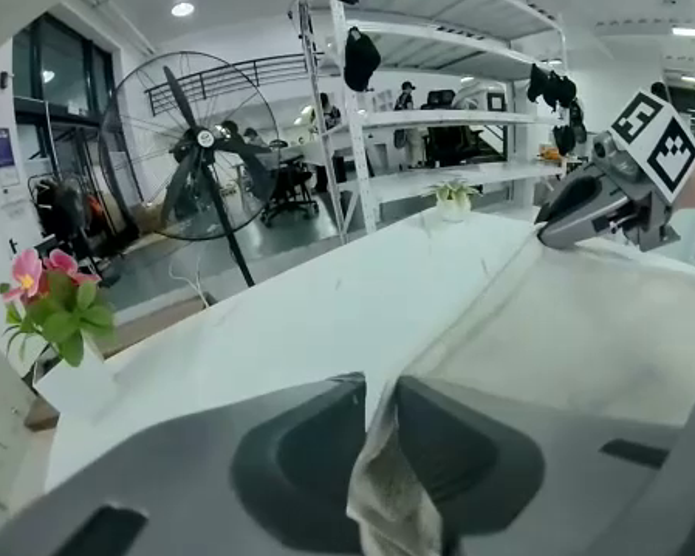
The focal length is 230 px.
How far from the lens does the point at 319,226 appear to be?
2129 millimetres

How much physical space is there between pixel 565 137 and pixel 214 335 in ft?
8.250

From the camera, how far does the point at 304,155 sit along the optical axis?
83.40 inches

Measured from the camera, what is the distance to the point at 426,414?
78 millimetres

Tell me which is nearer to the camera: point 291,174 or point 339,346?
point 339,346

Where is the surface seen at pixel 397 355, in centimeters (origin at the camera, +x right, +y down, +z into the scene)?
(3.7, 6.0, 17.4)

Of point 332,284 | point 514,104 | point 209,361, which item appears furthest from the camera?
point 514,104

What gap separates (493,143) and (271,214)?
5069 millimetres

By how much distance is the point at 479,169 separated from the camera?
58.76 inches

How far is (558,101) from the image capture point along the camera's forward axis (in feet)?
3.749

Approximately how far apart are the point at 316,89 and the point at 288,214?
1512mm

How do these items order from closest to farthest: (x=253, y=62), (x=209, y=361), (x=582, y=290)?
(x=582, y=290) < (x=209, y=361) < (x=253, y=62)

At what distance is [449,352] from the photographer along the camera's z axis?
0.475 feet

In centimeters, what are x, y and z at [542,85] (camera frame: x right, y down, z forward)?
(128.7, -131.9, 96.3)

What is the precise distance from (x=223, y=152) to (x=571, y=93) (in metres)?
2.456

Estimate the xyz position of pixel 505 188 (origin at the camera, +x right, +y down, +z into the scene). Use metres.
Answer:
(1.766, -1.018, 2.170)

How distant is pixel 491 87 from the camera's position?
111.1cm

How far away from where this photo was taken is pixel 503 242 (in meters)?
0.289

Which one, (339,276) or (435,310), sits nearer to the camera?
(435,310)

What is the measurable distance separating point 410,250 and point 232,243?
1013 millimetres

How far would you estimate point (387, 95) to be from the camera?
4580 mm

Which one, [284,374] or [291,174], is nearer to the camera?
[284,374]

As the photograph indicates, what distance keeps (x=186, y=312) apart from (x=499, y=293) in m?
1.723
